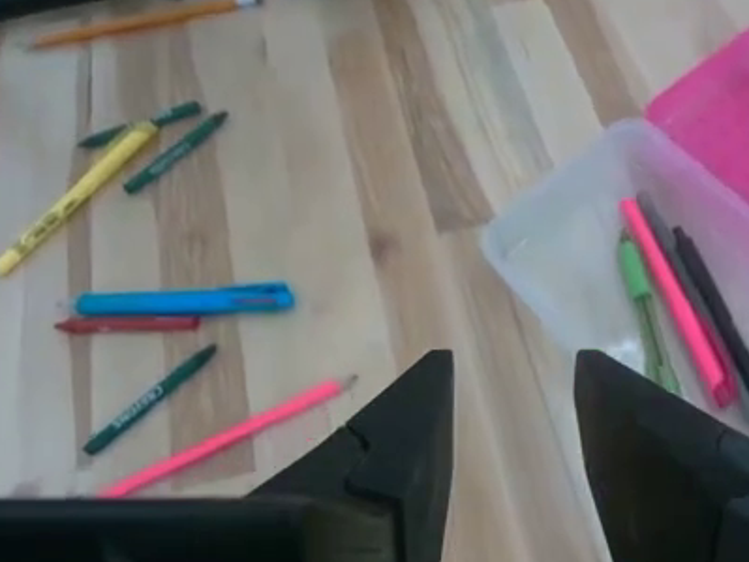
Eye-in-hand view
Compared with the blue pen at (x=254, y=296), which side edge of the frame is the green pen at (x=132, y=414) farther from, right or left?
Right.

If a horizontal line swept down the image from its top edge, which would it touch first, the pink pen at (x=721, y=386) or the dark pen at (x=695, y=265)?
The dark pen.

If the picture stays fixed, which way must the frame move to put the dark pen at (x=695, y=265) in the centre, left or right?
Right.

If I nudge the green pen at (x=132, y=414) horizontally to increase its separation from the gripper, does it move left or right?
Left.

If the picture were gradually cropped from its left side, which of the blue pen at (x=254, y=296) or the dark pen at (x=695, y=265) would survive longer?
The dark pen.

